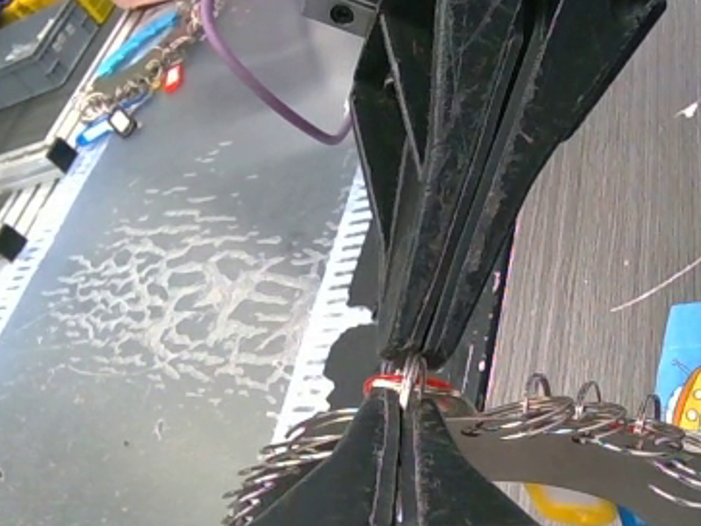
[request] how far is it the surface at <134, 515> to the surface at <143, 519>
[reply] 10 mm
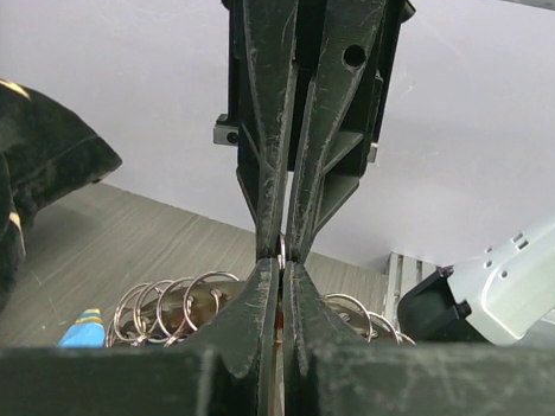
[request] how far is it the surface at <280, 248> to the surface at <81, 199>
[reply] 608 mm
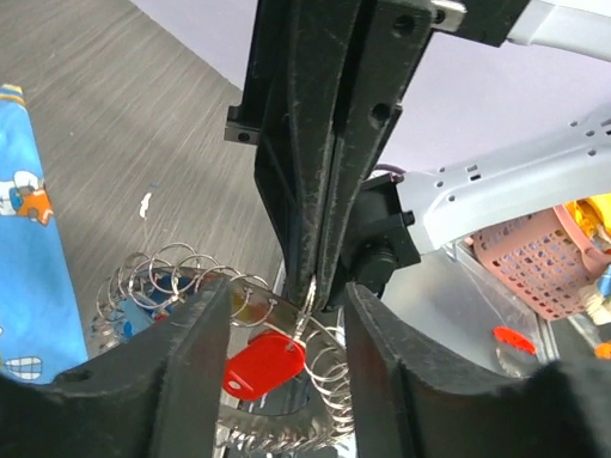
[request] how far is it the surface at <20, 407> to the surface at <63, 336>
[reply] 315 mm
